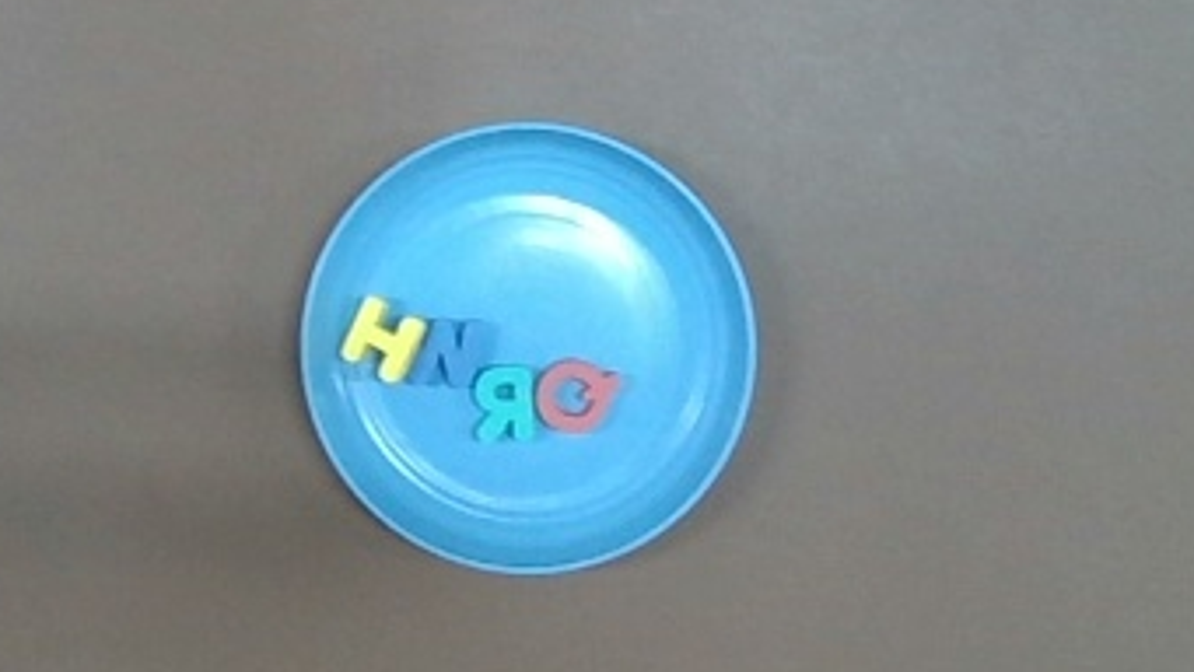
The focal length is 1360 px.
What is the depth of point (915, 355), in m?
0.60
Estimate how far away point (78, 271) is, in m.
0.63
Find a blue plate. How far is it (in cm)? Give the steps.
Position in the image: (526, 306)
Endpoints: (302, 348), (754, 348)
Apparent size = 754 - 302 = 452 px
True size: about 19.8 cm
Depth = focal length * true size / apparent size = 1360 * 19.8 / 452 = 59.6 cm
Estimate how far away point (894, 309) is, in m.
0.60
